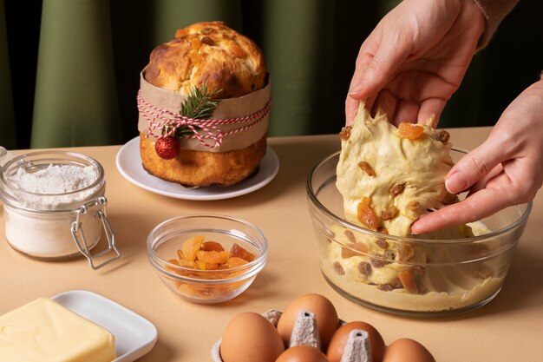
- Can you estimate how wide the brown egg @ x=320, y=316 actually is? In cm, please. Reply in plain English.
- That'd be about 4.4 centimetres.
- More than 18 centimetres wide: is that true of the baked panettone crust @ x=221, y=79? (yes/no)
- no
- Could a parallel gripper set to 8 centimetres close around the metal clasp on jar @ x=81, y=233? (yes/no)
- yes
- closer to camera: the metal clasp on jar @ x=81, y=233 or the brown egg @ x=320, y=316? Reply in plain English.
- The brown egg.
